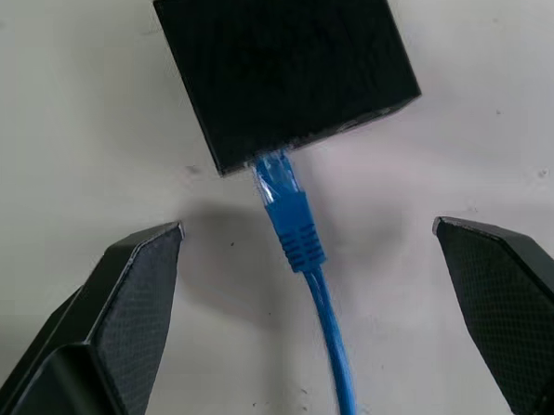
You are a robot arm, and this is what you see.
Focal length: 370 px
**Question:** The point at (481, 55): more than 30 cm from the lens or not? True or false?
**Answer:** false

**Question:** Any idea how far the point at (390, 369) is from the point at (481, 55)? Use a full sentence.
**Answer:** The straight-line distance between the point at (390, 369) and the point at (481, 55) is 9.9 cm.

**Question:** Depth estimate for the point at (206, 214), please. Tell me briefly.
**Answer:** The point at (206, 214) is at a depth of 10.5 cm.

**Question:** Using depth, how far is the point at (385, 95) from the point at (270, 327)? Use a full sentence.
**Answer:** Going straight from the point at (385, 95) to the point at (270, 327) covers 7.1 cm.

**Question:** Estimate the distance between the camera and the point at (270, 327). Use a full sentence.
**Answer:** The camera's distance to the point at (270, 327) comes out to 10.6 cm.

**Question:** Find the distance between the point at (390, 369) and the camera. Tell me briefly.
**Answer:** The camera depth at the point at (390, 369) is 10.6 cm.

